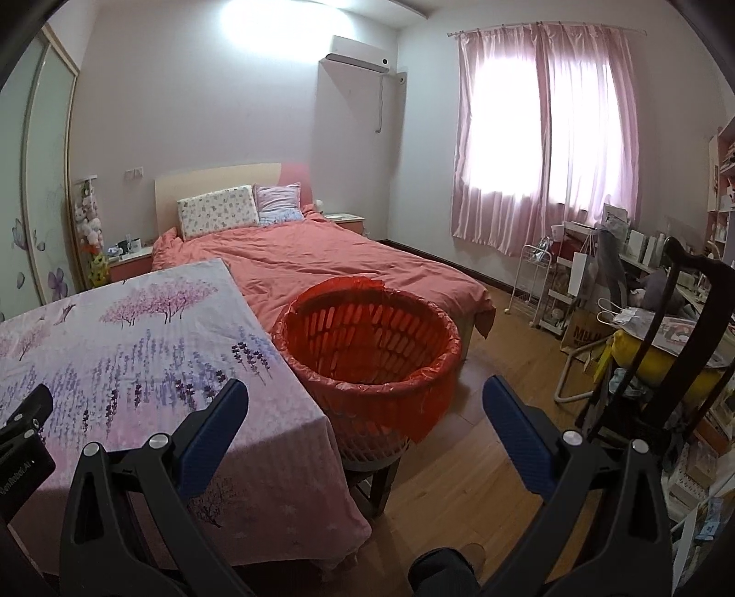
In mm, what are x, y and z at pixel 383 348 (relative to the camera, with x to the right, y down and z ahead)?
(31, 97, 552)

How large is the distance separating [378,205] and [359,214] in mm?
288

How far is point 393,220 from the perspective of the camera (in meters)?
3.334

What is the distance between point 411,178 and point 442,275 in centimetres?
211.2

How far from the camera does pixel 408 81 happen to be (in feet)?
8.487

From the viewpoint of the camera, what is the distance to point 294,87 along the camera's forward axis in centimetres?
210.1

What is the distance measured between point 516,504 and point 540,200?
2.076m

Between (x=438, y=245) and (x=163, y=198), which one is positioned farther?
(x=438, y=245)

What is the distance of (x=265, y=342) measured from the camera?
33.5cm

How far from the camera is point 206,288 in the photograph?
0.474 m

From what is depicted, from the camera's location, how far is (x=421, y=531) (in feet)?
2.096

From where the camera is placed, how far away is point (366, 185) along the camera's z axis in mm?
3044

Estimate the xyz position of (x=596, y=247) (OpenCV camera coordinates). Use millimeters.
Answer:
(1440, -325, 1335)

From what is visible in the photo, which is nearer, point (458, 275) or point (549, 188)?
point (458, 275)

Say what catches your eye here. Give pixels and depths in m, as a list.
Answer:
- wooden floor [464,454]: 0.912 m
- bed [321,256]: 1.525 m
- basket [367,362]: 0.565 m

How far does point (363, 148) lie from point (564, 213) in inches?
85.29

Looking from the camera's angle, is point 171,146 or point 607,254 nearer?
point 607,254

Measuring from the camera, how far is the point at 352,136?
268.6cm
